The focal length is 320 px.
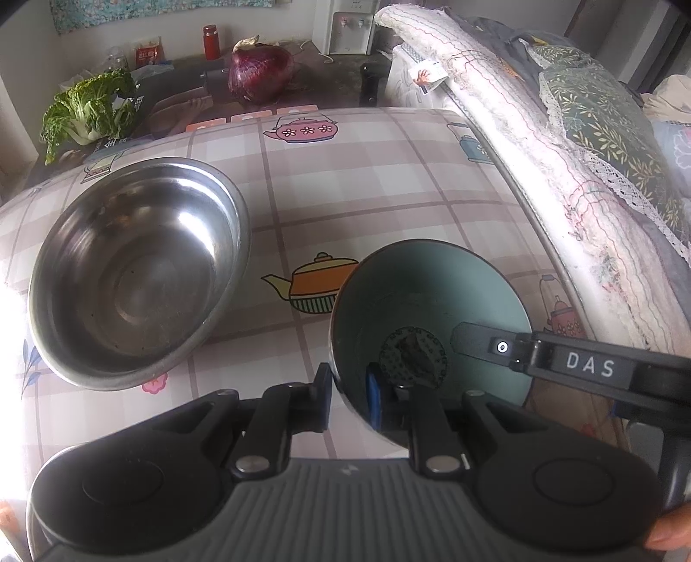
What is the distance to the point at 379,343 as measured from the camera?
175 millimetres

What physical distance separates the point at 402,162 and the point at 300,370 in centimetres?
20.9

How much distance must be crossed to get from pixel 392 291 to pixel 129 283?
0.603 ft

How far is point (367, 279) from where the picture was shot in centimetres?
16.8

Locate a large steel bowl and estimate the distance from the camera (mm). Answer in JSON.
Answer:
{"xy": [133, 268], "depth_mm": 199}

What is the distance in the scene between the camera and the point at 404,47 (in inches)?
19.07

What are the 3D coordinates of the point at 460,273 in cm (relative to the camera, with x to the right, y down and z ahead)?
(6.3, -1.2, 17.4)

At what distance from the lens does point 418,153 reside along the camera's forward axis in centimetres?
29.3

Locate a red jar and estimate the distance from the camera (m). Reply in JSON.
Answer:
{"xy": [210, 41], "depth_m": 1.146}

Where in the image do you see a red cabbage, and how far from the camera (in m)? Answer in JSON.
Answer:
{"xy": [258, 73], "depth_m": 0.328}

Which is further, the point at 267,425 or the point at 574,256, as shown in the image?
the point at 574,256

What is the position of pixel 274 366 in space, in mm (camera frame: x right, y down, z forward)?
(-45, 44, 188)

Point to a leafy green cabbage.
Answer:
(87, 113)

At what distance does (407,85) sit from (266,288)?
1.677 feet

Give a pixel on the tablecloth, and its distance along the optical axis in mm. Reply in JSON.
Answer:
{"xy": [367, 182], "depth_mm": 265}

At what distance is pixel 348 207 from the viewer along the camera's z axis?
0.819 feet

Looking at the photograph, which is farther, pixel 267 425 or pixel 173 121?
pixel 173 121

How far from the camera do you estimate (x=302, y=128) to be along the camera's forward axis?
29.1cm

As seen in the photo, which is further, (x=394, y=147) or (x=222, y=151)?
(x=394, y=147)

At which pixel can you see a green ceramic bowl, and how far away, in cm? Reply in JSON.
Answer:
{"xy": [432, 298], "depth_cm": 18.3}

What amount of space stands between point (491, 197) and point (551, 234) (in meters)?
0.07

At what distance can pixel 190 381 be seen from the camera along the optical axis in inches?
6.94

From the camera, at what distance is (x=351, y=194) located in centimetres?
25.6
